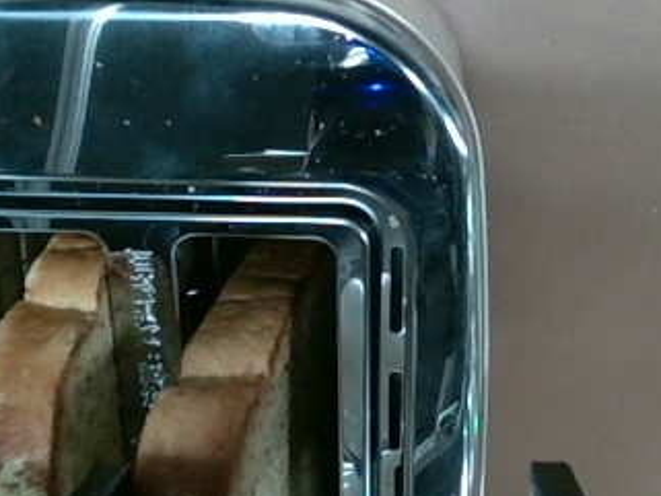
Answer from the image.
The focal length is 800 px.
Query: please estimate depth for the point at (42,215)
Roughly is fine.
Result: about 18 centimeters
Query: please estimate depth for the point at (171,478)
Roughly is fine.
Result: about 15 centimeters
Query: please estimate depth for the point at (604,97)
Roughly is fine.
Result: about 33 centimeters
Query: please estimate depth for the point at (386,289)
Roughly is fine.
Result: about 18 centimeters
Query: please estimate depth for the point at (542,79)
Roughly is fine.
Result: about 33 centimeters
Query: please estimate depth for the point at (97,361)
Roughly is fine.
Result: about 18 centimeters
